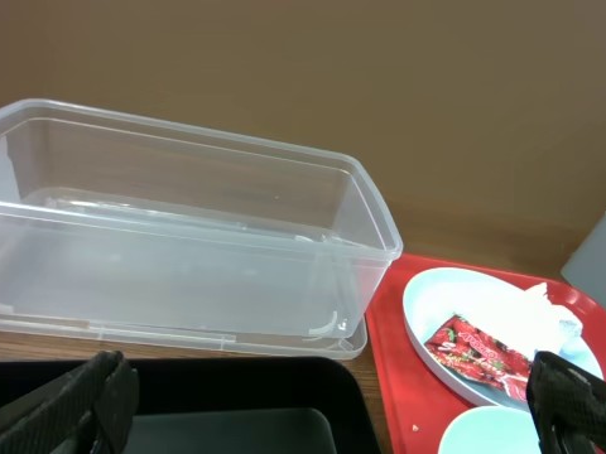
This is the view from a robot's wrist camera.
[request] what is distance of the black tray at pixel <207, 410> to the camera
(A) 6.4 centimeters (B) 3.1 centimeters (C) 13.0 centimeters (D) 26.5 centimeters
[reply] D
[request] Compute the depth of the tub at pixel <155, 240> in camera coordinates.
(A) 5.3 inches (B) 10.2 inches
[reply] B
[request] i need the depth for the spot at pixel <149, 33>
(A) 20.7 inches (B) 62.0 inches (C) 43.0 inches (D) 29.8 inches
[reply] A
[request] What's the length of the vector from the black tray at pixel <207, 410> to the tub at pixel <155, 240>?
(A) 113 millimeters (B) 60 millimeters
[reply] A
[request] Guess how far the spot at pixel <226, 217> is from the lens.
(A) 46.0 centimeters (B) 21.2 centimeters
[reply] A
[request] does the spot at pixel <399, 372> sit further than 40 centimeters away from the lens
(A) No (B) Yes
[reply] A
